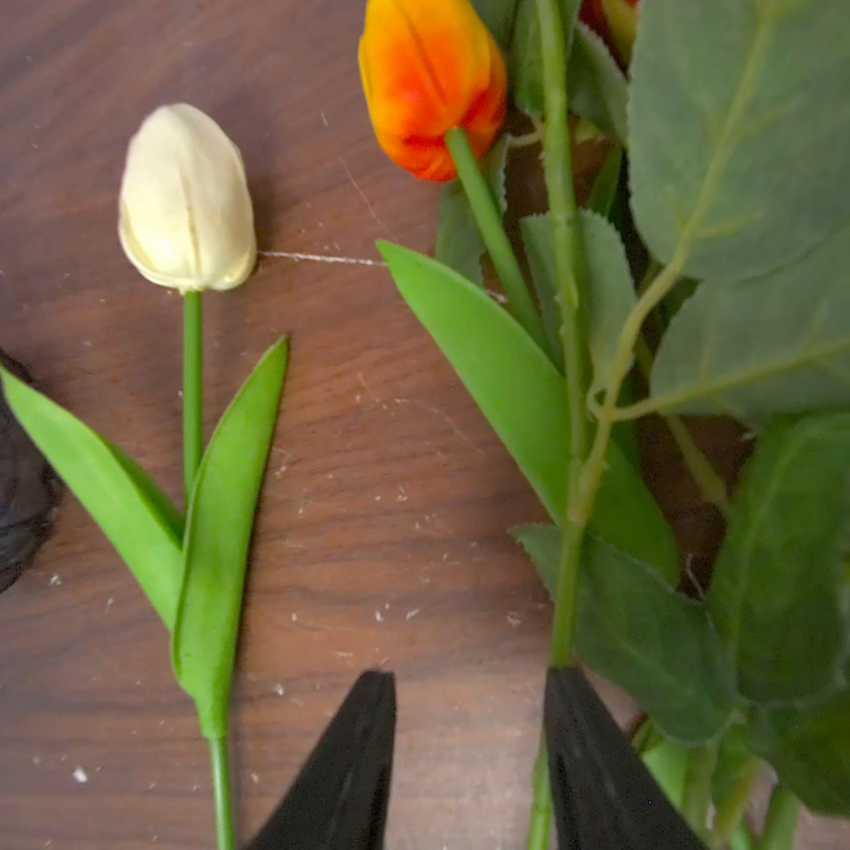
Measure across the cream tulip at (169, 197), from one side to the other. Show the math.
Physical span ≈ 3.5 cm
Edge pixels: (120, 199), (249, 194)
Span in the image = √((249 − 120)² + (199 − 194)²) = 129 px
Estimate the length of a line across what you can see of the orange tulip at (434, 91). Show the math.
Physical span ≈ 3.2 cm
Edge pixels: (364, 91), (506, 91)
Span in the image = 506 − 364 = 142 px
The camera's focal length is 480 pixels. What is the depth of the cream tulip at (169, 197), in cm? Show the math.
Distance from the camera = focal length × physical span / span in the image = 480 × 3.5 / 129 = 13.0 cm
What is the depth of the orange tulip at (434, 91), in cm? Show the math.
Distance from the camera = focal length × physical span / span in the image = 480 × 3.2 / 142 = 10.8 cm
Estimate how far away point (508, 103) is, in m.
0.12
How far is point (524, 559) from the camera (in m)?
0.12
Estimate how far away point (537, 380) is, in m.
0.10
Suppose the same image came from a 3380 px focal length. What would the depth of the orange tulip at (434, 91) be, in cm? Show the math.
Distance from the camera = focal length × physical span / span in the image = 3380 × 3.2 / 142 = 76.2 cm
